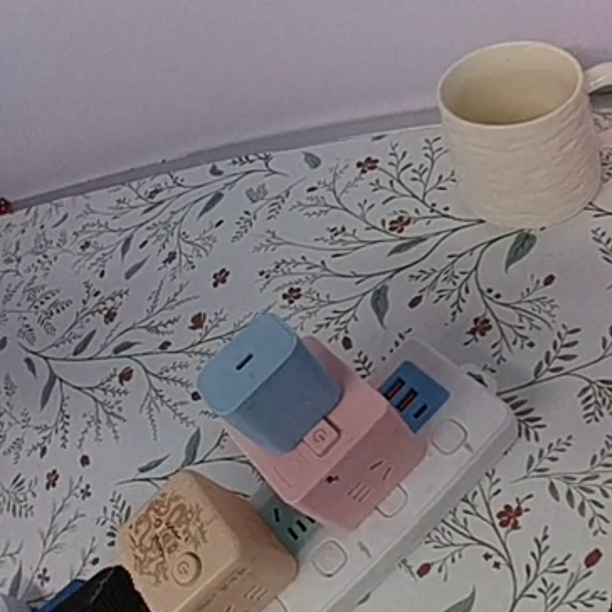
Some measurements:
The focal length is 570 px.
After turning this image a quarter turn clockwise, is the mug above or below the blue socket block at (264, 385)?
below
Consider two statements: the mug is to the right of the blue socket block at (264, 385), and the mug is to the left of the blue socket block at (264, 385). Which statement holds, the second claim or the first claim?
the first claim
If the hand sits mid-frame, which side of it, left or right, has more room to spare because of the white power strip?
left
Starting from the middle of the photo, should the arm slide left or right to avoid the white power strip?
left
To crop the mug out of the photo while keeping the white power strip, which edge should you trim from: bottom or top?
top
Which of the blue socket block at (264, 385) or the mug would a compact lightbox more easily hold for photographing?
the blue socket block
